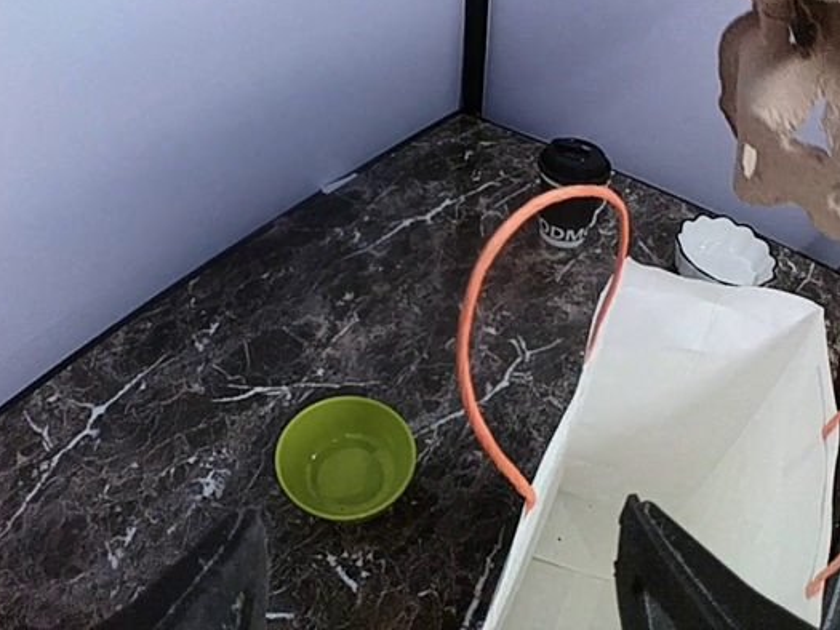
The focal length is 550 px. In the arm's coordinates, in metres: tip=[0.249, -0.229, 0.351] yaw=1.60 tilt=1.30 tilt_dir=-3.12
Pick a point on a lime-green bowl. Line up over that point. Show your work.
Lime-green bowl: at (344, 453)
Where the gripper would land: below the image
Error right in the image ≈ -0.073 m
Error up in the image ≈ 0.199 m
Image right, in the arm's axes = (cos(yaw), sin(yaw)) = (cos(1.60), sin(1.60)) = (-0.029, 1.000)
Image up, in the arm's axes = (-sin(yaw), cos(yaw)) = (-1.000, -0.029)
Move = error right · image right + error up · image up = -0.073 · (-0.029, 1.000) + 0.199 · (-1.000, -0.029) = (-0.197, -0.079) m
New position = tip + move = (0.249, -0.229) + (-0.197, -0.079) = (0.052, -0.308) m
Distance to move = √((-0.197)² + (-0.079)²) = 0.212 m
Lined up before moving (within 0.02 m)? 0.212 ≥ 0.02, so no
